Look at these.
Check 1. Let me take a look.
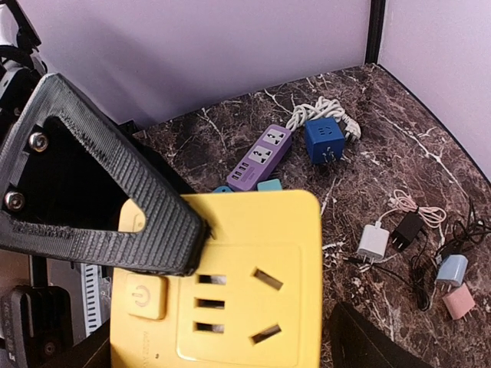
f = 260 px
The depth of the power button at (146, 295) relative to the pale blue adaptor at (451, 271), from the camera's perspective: closer.
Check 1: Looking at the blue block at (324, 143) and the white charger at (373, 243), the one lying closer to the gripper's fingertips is the white charger.
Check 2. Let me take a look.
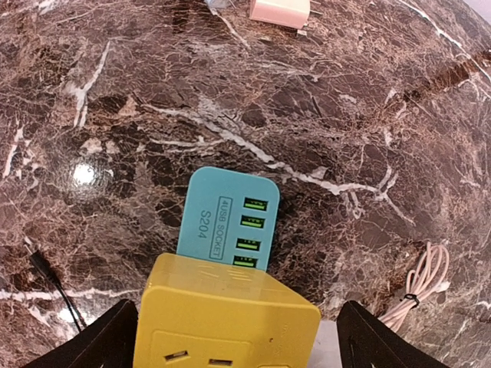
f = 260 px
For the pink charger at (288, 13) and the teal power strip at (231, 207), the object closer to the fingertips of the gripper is the teal power strip.
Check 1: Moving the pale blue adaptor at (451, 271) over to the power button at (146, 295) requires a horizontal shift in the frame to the left.
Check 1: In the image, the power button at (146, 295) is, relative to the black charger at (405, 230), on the left.
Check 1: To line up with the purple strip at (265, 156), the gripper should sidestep right.
